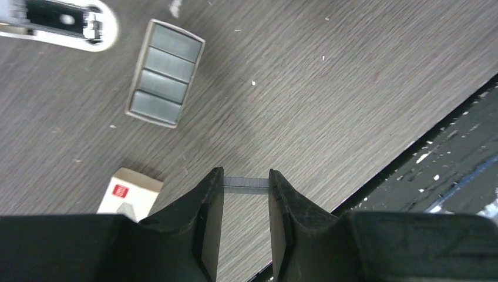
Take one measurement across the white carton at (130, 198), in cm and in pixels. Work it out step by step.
Real span ≈ 3.0 cm
Edge pixels: (107, 188), (152, 207)
Span in the image = sqrt((152 - 107)^2 + (207 - 188)^2) = 49 px
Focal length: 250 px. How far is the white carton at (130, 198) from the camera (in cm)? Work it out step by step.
Depth = focal length * real span / span in the image = 250 * 3.0 / 49 = 15.3 cm
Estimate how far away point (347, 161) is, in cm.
20.2
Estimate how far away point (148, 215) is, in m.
0.19
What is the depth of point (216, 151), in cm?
18.0
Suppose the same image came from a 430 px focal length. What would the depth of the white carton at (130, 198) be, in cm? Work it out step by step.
Depth = focal length * real span / span in the image = 430 * 3.0 / 49 = 26.3 cm
